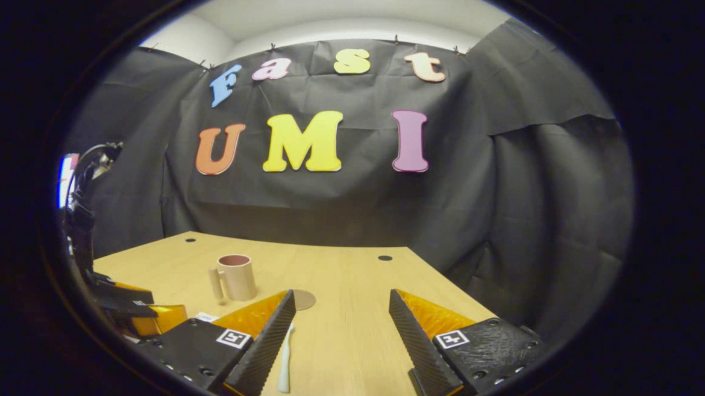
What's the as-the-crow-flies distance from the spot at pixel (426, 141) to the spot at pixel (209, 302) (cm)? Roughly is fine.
92 cm

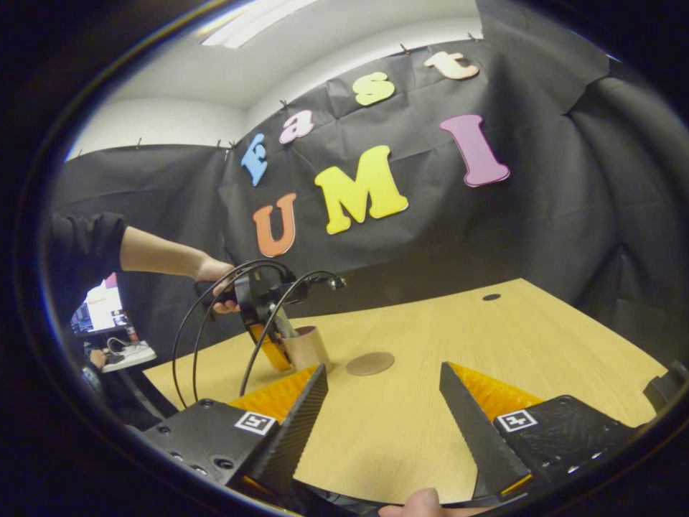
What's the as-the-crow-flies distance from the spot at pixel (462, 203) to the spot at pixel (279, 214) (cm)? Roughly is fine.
84 cm

